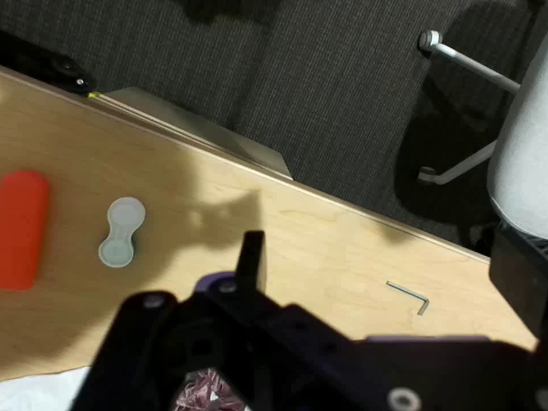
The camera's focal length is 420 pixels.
Query: How far would I have to move to get from the hex key seen at 424,300 to pixel 264,140 in a straight line? Give it in millimetres. Return JSON.
Result: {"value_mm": 776}
Query: What distance separates the hex key seen at 424,300 from the camera? Give it in millimetres. Return JSON.
Result: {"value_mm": 457}
Query: What's the depth of pixel 264,140 in this frame? Give it in millimetres. Return JSON.
Result: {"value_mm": 1153}
Query: Tell me the distance from the viewpoint to pixel 295,237. Give it in millimetres. Return JSON.
Result: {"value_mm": 417}
Query: How far does pixel 376,286 lie from the point of view of this shot? Give it in millimetres. Return JSON.
Result: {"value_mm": 445}
Query: Quick one: depth of pixel 28,25? Give it in millimetres. Return JSON.
Result: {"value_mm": 1028}
Query: Tell me how far into the scene pixel 325,164 sits, measured from the camera. Give it in millimetres. Return JSON.
Result: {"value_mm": 1194}
